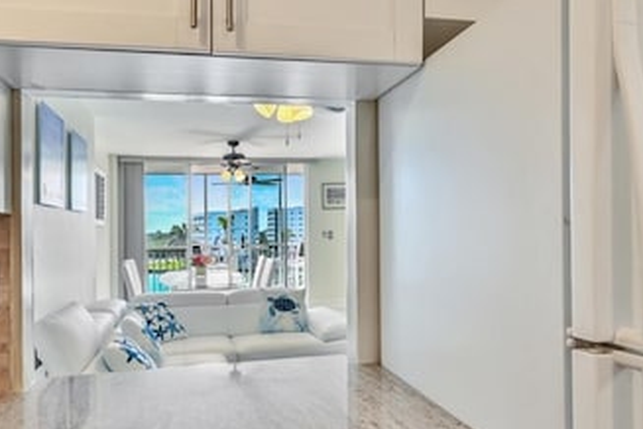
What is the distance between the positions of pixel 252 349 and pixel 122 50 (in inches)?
129

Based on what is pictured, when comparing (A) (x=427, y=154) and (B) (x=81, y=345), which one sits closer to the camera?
(A) (x=427, y=154)

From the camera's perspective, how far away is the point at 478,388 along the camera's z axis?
109cm

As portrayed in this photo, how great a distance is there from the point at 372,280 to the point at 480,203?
64 cm

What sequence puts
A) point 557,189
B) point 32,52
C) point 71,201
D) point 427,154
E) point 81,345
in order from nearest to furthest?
1. point 557,189
2. point 32,52
3. point 427,154
4. point 81,345
5. point 71,201

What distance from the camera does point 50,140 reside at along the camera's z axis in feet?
6.02

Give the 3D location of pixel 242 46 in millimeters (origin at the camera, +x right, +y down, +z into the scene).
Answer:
(-165, -347, 1114)

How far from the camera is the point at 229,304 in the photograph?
15.0 feet

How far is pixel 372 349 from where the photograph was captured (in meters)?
1.65

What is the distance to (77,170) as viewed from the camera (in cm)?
267

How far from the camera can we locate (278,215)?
729 centimetres

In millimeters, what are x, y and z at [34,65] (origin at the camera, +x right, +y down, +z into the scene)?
(-646, -332, 1188)

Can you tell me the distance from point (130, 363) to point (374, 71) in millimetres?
1630

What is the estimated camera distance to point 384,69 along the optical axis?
1288 mm

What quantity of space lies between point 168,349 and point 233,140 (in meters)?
2.25

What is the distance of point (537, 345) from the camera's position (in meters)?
0.89

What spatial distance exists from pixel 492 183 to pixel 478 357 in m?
0.35

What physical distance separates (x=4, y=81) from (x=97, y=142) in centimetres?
334

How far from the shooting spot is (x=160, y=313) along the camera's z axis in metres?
3.99

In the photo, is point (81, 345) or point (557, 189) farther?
point (81, 345)

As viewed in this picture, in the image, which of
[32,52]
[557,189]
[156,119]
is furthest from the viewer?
[156,119]

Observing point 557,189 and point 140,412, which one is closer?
point 557,189

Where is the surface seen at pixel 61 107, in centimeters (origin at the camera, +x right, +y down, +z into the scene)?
(-128, -53, 261)
